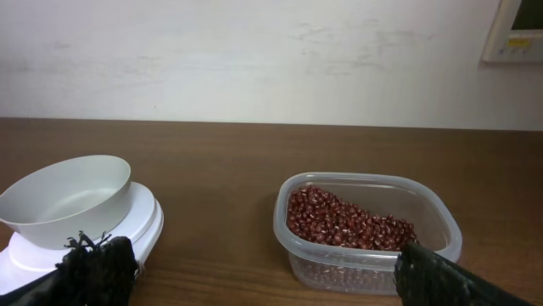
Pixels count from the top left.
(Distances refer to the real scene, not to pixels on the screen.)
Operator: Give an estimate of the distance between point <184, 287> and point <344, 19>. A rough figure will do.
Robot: roughly 51 centimeters
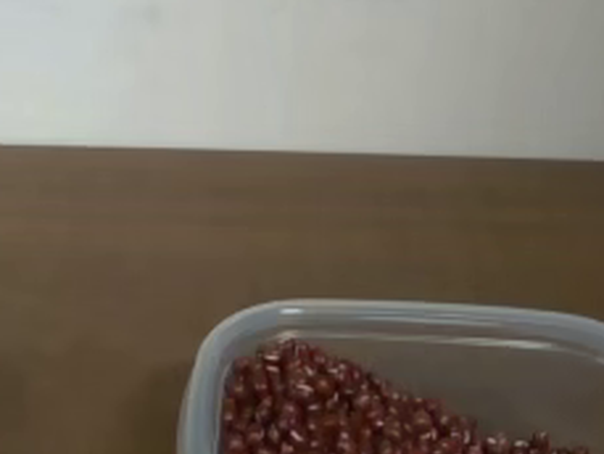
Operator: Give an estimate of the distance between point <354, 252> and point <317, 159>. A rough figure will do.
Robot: roughly 13 centimeters
